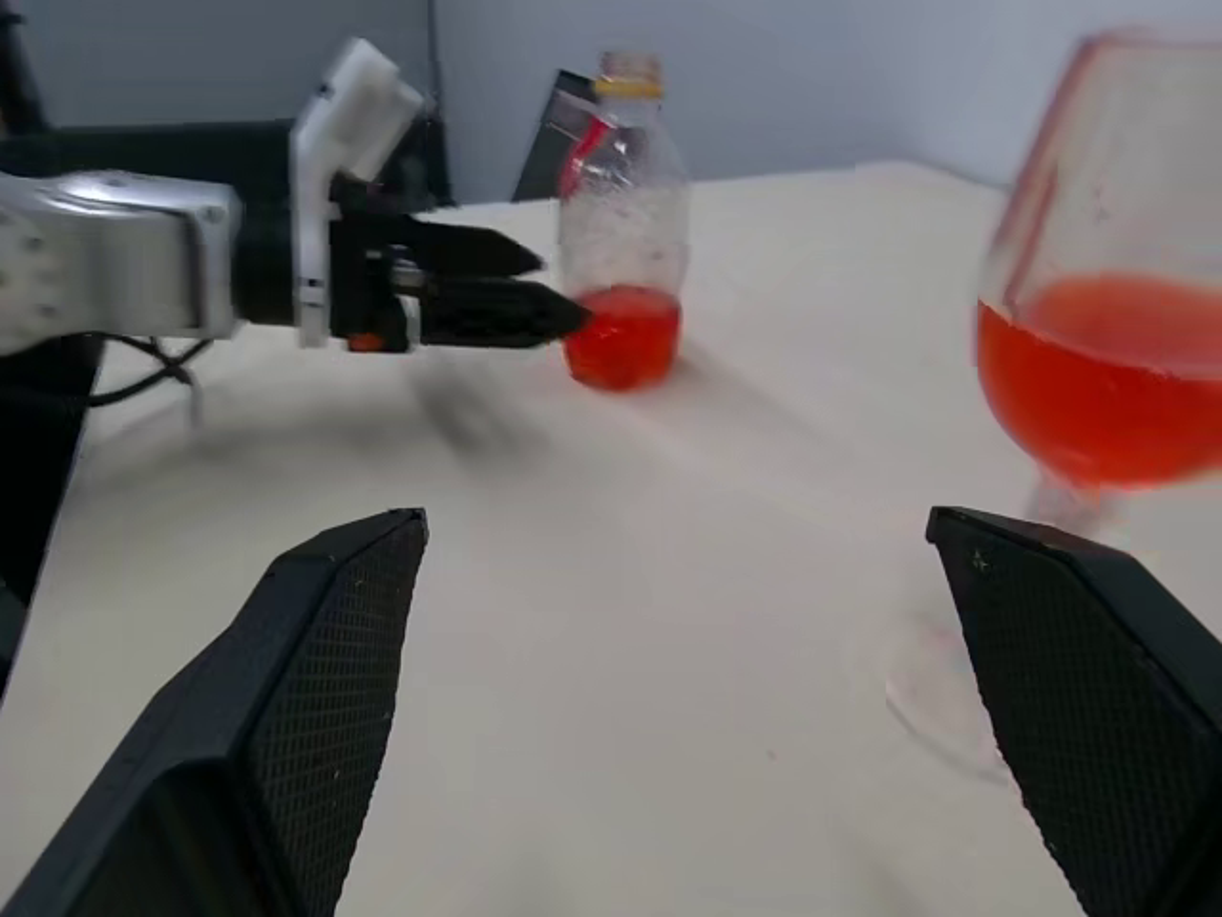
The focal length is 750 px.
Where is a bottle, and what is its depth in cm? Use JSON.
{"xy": [625, 190], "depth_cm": 36.6}
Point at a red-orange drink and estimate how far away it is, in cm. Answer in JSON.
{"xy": [625, 348], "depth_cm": 39.8}
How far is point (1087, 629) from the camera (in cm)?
7.0
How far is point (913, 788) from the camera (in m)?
0.220
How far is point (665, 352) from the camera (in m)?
0.412
